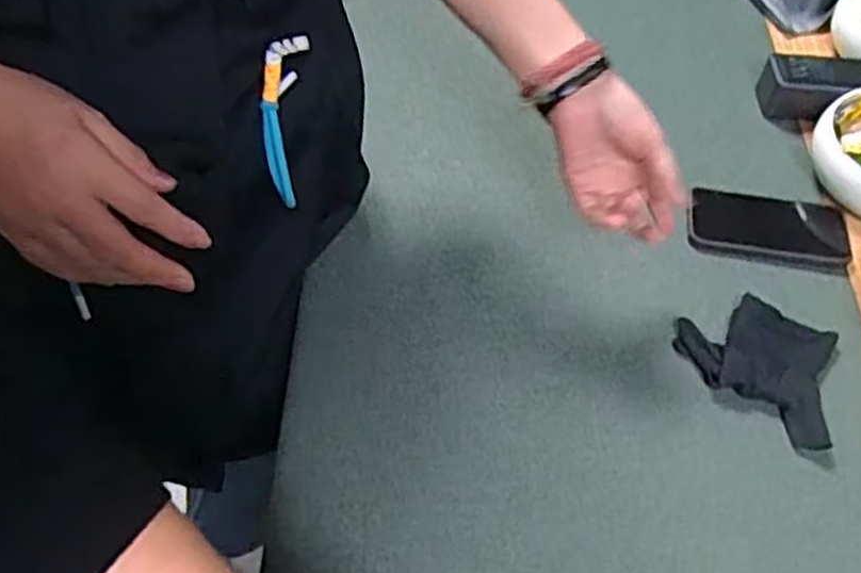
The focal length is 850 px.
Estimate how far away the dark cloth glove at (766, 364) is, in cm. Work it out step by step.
Endpoints: (673, 329), (832, 443)
Actual span ≈ 16.3 cm
Span in pixels = √((832 - 673)² + (443 - 329)²) = 196 px
Distance = focal length · actual span / span in pixels = 850 · 16.3 / 196 = 70.7 cm
